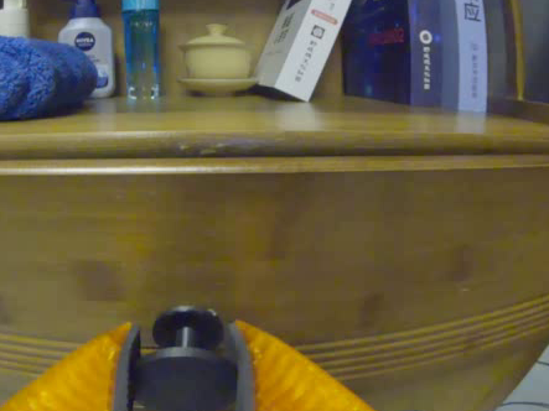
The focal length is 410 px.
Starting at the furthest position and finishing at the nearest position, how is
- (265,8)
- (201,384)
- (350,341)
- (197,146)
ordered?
1. (265,8)
2. (350,341)
3. (197,146)
4. (201,384)

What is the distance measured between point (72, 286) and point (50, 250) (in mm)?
19

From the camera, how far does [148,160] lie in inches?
5.65

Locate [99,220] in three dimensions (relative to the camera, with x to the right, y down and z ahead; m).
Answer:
(-0.061, 0.007, 0.134)

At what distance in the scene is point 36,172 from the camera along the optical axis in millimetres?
124

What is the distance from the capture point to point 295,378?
0.115 meters

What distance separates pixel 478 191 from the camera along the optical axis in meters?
0.173

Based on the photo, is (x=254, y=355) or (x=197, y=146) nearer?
(x=254, y=355)

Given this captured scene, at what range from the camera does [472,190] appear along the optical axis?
0.568ft

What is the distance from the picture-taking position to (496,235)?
185mm

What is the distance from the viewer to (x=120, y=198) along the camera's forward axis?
133mm

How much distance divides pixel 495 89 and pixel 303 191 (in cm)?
27.4

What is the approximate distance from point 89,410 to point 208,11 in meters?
0.493

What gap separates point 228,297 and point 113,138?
84mm

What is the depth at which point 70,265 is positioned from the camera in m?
0.137

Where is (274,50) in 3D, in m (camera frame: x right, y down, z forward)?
(0.006, -0.181, 0.389)

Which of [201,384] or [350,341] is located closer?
[201,384]
